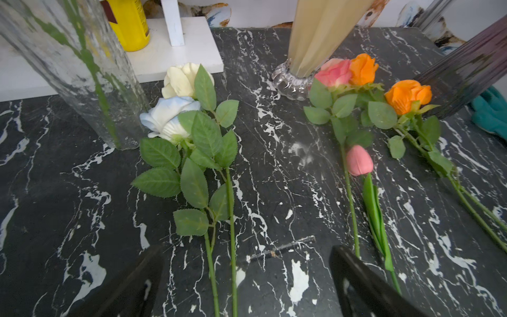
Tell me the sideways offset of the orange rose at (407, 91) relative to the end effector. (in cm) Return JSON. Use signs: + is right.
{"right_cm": 30.0}
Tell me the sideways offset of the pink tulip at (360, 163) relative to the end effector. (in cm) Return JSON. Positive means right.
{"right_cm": 17.0}
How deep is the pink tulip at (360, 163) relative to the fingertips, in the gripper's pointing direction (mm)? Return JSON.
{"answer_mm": 172}
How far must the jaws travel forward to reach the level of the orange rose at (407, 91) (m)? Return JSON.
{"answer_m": 0.284}
